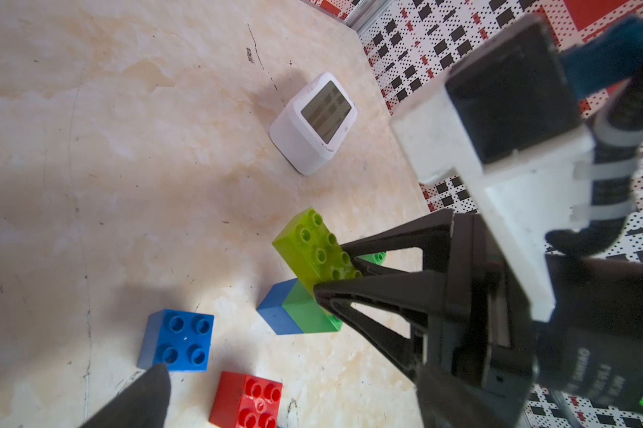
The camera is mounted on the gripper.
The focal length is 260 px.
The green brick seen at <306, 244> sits 3 inches from the gripper's fingertips.
